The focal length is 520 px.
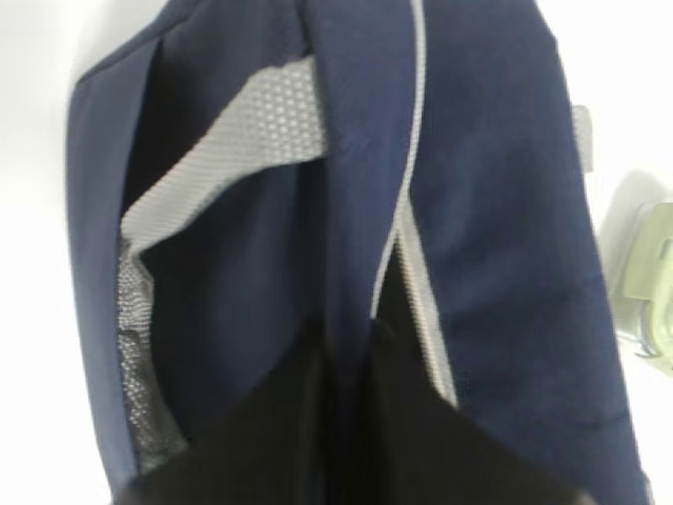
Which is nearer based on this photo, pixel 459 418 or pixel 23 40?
pixel 459 418

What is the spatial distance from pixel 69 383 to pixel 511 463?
26.8 centimetres

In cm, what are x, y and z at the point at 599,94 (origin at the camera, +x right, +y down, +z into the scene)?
(23.8, -12.7, 47.0)

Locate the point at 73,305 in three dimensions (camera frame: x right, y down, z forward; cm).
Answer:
(-13.9, 3.7, 27.6)

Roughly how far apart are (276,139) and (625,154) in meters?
0.47

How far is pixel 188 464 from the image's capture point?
0.06m

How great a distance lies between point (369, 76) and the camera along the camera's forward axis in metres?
0.10

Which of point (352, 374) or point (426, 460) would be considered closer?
point (426, 460)

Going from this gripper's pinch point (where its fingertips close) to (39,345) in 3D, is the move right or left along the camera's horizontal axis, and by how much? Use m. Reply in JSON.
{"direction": "left", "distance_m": 0.155}

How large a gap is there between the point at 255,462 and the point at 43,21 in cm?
29.6

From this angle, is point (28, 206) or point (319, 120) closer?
point (319, 120)

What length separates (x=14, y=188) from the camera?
0.878 ft

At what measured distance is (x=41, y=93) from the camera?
0.905 ft

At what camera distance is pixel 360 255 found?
9.8 cm

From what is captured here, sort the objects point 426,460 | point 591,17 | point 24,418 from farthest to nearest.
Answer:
point 591,17
point 24,418
point 426,460

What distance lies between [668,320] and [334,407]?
37.3cm

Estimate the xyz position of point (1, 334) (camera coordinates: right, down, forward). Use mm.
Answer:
(-168, 50, 262)

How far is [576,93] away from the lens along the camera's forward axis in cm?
45.8

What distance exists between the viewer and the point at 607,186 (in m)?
0.47

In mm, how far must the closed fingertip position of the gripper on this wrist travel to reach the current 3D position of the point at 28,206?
225

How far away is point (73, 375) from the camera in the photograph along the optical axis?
0.27 m

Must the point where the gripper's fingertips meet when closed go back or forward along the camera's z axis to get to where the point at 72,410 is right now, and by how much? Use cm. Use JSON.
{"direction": "forward", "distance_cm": 15.3}

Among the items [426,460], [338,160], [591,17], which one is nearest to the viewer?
[426,460]

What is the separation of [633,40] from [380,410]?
54.3 centimetres

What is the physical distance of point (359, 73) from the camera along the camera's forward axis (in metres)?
0.10

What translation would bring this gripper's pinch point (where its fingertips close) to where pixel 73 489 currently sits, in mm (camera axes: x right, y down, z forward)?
(-139, 101, 151)

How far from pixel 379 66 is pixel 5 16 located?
26.1 centimetres
